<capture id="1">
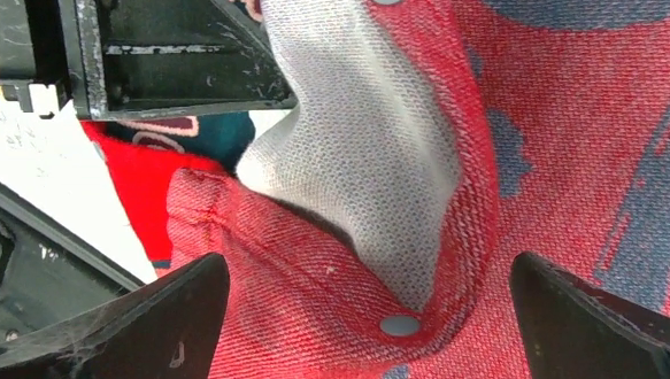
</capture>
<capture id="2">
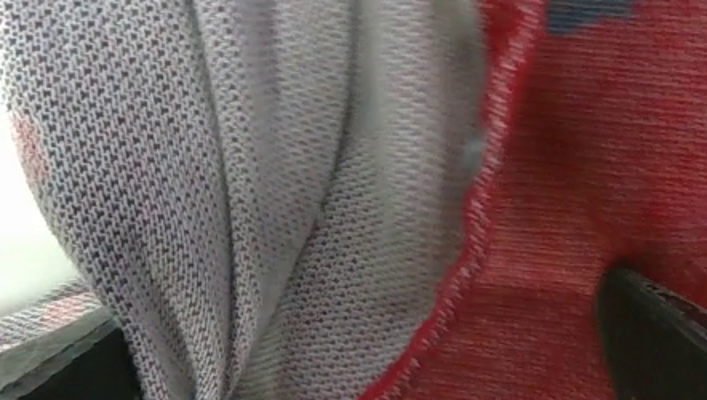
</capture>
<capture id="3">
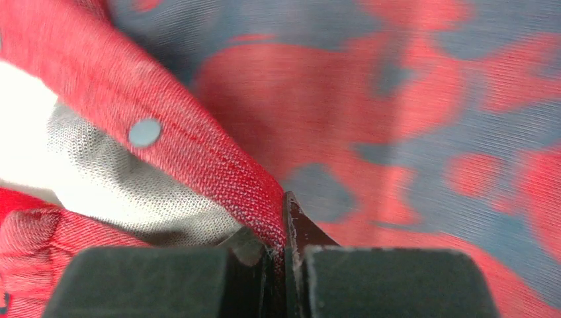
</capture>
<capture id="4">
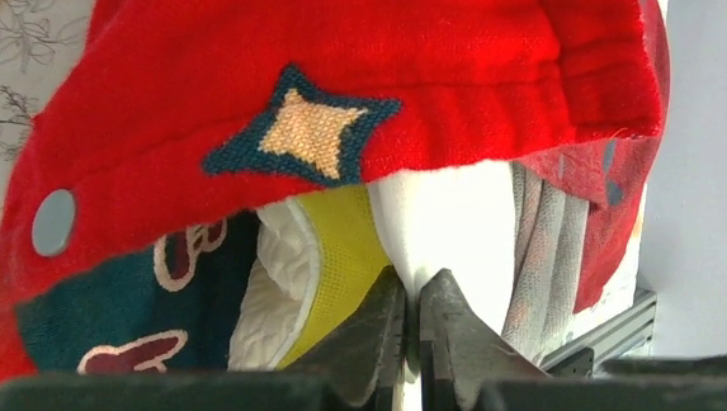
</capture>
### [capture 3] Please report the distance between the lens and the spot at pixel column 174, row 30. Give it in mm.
About 179 millimeters

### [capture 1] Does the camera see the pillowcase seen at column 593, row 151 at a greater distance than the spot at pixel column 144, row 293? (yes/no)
Yes

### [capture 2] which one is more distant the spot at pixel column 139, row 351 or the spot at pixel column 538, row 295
The spot at pixel column 538, row 295

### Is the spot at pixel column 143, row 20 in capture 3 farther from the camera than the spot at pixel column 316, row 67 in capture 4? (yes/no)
Yes

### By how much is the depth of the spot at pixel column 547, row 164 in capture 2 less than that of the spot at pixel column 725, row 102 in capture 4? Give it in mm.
513 millimeters

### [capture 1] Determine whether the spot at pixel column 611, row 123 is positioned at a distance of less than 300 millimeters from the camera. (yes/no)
Yes

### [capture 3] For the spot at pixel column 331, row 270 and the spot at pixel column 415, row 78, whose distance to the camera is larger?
The spot at pixel column 415, row 78

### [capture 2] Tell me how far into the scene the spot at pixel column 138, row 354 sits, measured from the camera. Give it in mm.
About 112 millimeters

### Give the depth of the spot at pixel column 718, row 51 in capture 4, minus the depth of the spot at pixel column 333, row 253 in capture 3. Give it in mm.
648 millimeters

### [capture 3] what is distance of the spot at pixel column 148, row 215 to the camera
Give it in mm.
About 116 millimeters

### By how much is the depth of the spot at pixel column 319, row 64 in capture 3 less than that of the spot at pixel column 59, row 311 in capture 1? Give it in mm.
188 millimeters

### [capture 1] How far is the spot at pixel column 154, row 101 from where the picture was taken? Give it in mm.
About 187 millimeters

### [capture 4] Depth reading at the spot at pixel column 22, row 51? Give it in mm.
About 260 millimeters

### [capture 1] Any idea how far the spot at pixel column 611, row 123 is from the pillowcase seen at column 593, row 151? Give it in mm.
About 10 millimeters

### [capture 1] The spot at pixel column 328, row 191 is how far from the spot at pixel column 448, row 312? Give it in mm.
About 57 millimeters

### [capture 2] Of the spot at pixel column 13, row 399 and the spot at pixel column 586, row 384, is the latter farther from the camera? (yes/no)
Yes

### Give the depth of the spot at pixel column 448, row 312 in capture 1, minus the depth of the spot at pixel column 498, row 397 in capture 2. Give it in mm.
-27 millimeters

